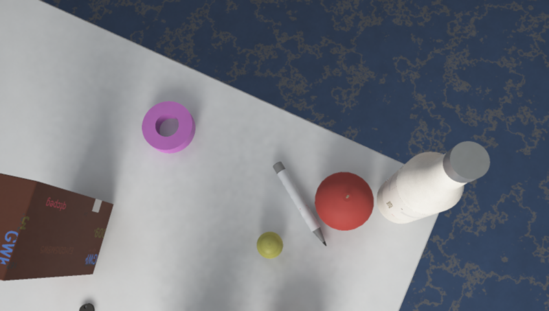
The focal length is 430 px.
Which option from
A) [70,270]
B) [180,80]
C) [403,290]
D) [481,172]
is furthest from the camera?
[180,80]

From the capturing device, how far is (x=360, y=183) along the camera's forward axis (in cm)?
50.4

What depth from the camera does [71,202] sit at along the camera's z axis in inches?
18.47

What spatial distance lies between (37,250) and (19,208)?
0.053 metres

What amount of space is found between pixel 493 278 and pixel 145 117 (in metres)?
1.130

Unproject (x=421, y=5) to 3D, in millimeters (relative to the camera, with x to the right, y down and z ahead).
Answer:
(501, -513, 1469)

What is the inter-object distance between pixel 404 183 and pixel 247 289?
0.807 ft

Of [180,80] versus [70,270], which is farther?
[180,80]

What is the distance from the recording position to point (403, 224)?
54.7 centimetres

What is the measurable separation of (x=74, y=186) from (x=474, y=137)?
118.9cm

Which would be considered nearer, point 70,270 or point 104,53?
point 70,270

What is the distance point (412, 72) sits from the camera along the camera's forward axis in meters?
1.413

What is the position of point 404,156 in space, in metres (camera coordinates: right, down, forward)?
(0.408, 0.003, 1.349)

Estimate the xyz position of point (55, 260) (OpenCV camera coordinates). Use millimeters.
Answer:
(-235, 112, 460)

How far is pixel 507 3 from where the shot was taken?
145.4 centimetres

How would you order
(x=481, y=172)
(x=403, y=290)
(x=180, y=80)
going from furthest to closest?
(x=180, y=80)
(x=403, y=290)
(x=481, y=172)

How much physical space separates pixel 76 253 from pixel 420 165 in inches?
15.53

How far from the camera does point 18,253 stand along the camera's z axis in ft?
1.302

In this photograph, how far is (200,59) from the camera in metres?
1.463

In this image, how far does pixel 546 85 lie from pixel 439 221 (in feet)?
1.882

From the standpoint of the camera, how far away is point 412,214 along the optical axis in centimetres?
45.3

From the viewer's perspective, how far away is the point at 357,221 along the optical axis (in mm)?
498

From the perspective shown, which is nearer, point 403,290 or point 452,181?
point 452,181
